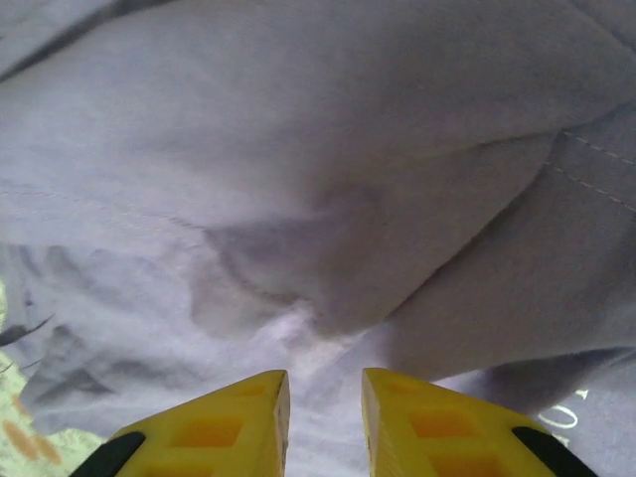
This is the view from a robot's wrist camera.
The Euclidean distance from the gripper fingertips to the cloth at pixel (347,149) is 5.7 cm.
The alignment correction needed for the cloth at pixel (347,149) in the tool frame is 0.5 cm to the right and 5.1 cm up.
